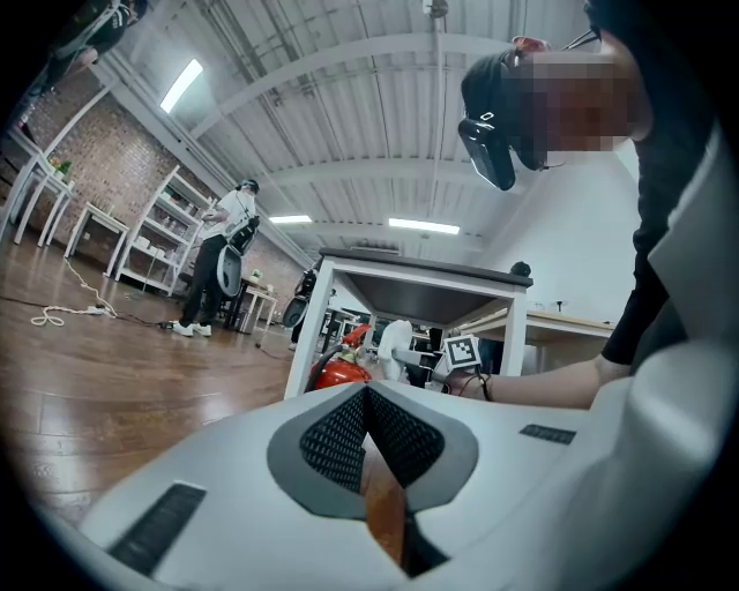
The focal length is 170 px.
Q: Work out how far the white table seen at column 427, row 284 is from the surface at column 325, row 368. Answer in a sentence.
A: The actual distance between the white table seen at column 427, row 284 and the surface at column 325, row 368 is close to 44 cm.
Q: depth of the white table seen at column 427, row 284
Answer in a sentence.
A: Relative to the camera, the white table seen at column 427, row 284 sits at a depth of 59 cm.
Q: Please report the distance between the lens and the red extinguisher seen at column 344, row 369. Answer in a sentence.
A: The camera depth at the red extinguisher seen at column 344, row 369 is 31 cm.
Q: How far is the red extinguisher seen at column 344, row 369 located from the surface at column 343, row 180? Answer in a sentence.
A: The 3D distance between the red extinguisher seen at column 344, row 369 and the surface at column 343, row 180 comes to 353 cm.
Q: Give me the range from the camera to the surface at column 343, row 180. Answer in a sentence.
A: The distance from the camera to the surface at column 343, row 180 is 298 cm.
